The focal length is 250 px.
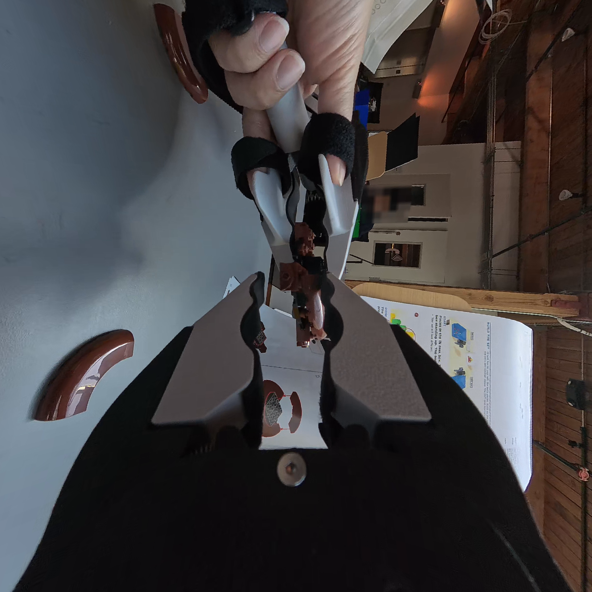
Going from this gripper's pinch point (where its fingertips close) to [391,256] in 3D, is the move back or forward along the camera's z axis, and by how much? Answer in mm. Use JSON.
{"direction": "forward", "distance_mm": 4372}

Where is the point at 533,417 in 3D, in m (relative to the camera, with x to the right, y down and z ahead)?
(3.147, 1.613, 3.286)

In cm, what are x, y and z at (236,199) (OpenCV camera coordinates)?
(-6.8, -11.0, 28.5)

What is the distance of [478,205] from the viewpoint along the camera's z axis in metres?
4.320

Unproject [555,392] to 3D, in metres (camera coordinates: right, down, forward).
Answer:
(3.273, 1.216, 3.134)

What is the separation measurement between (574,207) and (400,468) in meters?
4.780

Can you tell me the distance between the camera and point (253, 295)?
0.370 ft

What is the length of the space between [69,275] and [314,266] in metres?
0.131

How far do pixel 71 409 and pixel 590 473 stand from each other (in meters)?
3.799

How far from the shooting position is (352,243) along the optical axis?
15.411ft

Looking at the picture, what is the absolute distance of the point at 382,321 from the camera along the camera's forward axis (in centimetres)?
9.6

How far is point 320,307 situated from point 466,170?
5.718 metres

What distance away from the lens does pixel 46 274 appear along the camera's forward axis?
116 mm

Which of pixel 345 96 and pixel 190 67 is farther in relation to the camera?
pixel 190 67

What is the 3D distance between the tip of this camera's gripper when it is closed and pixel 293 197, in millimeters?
67

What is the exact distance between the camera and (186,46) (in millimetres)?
180

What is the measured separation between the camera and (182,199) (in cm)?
19.9

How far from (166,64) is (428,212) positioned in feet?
16.873

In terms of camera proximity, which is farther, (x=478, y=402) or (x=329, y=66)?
(x=478, y=402)

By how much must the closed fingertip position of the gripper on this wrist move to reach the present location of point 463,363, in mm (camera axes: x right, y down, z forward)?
(270, 121, 245)

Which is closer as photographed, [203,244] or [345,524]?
[345,524]

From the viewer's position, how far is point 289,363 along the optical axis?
0.979 ft

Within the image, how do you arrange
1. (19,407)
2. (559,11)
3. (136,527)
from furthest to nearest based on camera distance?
(559,11)
(19,407)
(136,527)

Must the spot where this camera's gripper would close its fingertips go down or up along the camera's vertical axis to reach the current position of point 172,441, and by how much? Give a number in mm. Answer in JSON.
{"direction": "down", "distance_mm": 47}

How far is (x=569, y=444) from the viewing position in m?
2.729

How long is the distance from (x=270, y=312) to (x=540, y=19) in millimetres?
6559

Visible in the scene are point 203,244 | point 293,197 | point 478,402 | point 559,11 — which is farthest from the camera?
point 559,11
